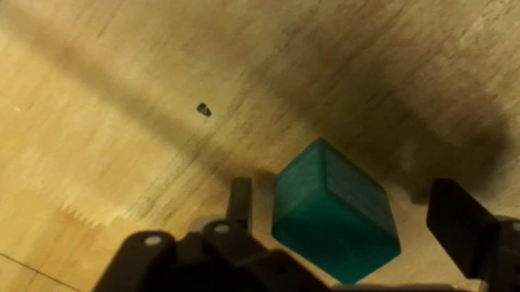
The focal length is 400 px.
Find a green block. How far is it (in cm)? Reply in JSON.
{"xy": [334, 225], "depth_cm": 13.6}
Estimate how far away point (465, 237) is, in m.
0.137
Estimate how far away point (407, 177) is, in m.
0.163
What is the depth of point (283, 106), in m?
0.151
